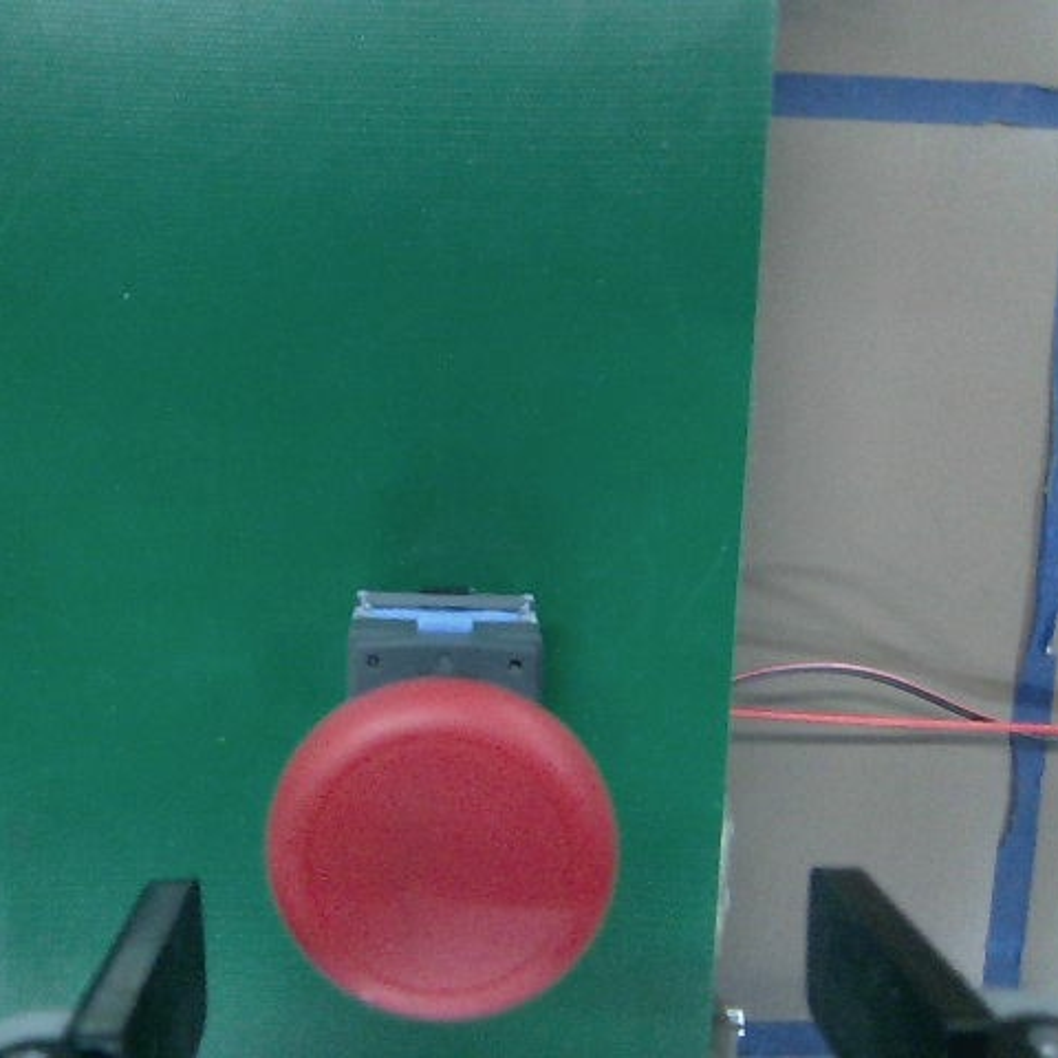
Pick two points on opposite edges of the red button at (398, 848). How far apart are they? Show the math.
Actual size ≈ 4.9 cm
Endpoints: (267, 848), (616, 848)
Size in the image = 616 - 267 = 349 px
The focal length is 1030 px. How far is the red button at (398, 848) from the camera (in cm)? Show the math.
Distance from the camera = focal length * actual size / size in the image = 1030 * 4.9 / 349 = 14.5 cm
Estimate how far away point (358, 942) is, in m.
0.139
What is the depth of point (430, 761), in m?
0.137
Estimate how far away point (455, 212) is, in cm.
17.1
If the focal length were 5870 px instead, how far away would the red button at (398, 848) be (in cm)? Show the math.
Distance from the camera = focal length * actual size / size in the image = 5870 * 4.9 / 349 = 82.4 cm
